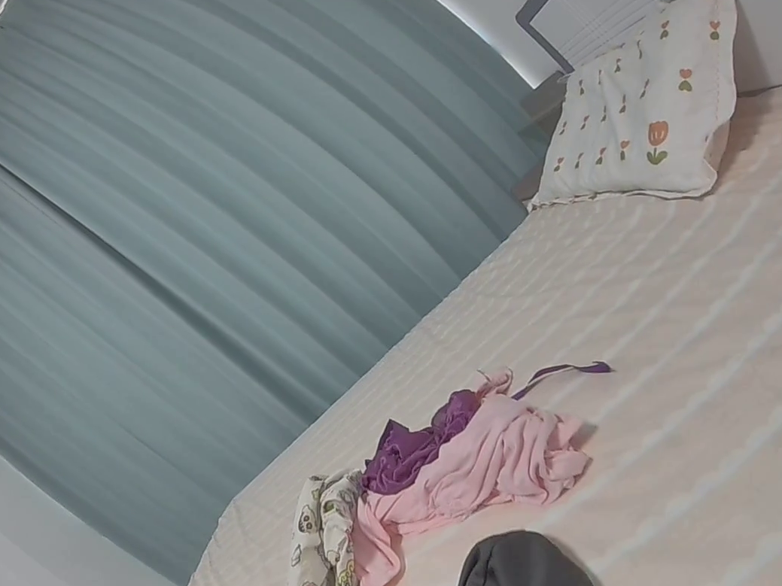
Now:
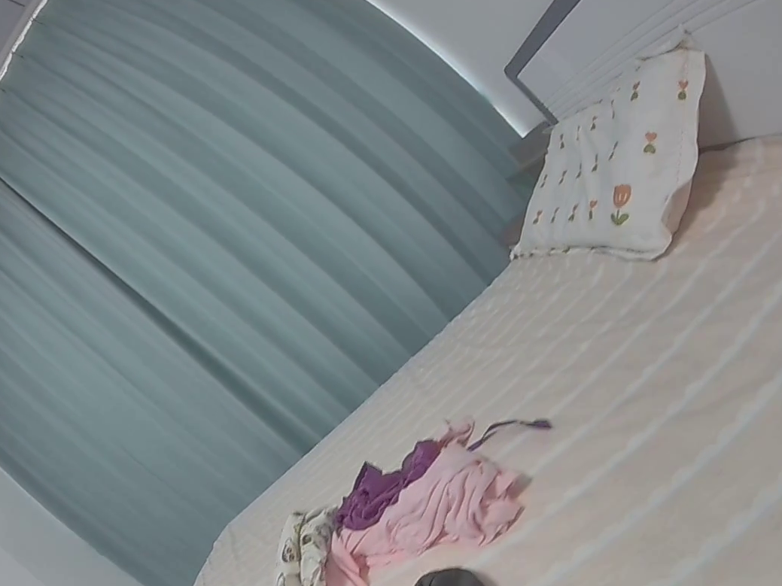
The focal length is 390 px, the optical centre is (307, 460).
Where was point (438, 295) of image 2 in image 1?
[449, 254]
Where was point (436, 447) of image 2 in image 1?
[475, 398]
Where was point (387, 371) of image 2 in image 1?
[398, 333]
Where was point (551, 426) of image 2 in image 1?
[610, 370]
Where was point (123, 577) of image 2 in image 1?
[127, 559]
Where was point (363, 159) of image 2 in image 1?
[368, 112]
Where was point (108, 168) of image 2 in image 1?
[97, 132]
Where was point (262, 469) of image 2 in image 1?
[267, 443]
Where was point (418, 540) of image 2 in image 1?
[464, 502]
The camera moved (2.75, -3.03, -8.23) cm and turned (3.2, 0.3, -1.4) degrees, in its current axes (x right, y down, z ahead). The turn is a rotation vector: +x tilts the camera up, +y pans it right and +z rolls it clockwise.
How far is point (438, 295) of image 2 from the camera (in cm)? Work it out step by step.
Same point in image 1: (449, 254)
Lens distortion: too large to triangulate
Depth by eye ≈ 146.6 cm
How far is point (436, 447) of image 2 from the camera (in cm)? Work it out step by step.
Same point in image 1: (475, 398)
Lens distortion: too large to triangulate
Depth by eye ≈ 59.8 cm
